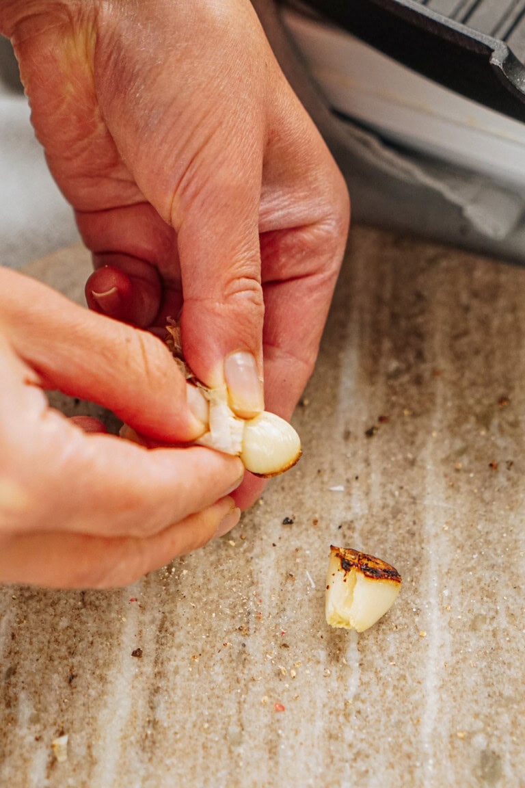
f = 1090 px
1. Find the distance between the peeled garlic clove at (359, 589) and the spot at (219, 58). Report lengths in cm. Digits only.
13.4
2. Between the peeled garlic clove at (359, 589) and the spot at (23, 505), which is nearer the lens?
spot at (23, 505)
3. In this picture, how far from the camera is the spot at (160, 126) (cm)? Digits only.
26.3
